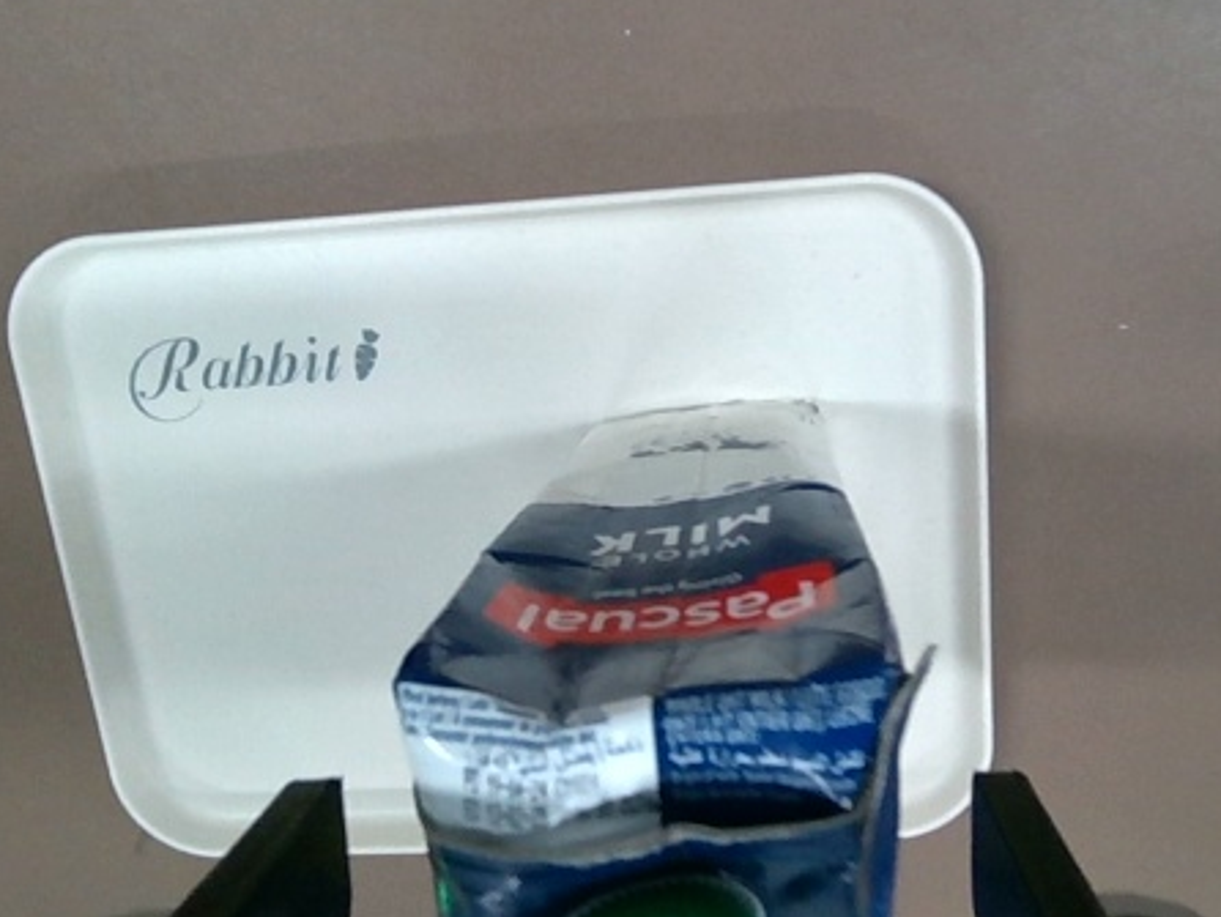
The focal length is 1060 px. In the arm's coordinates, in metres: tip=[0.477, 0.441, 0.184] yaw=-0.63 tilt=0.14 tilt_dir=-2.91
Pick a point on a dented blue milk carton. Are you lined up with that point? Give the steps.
Dented blue milk carton: pixel (652, 704)
Going straight down, the gripper lands at: (659, 792)
Gap right in the picture ≈ 0.004 m
Gap up in the picture ≈ 0.027 m
Picture right, in the arm's axes = (cos(yaw), sin(yaw)) = (cos(-0.63), sin(-0.63)) = (0.808, -0.589)
Picture up, in the arm's axes = (-sin(yaw), cos(yaw)) = (0.589, 0.808)
Move = gap right · picture right + gap up · picture up = 0.004 · (0.808, -0.589) + 0.027 · (0.589, 0.808) = (0.019, 0.019) m
New position = tip + move = (0.477, 0.441) + (0.019, 0.019) = (0.496, 0.460) m
Distance to move = √(0.019² + 0.019²) = 0.027 m
Lined up (within 0.02 m)? 0.027 ≥ 0.02, so no
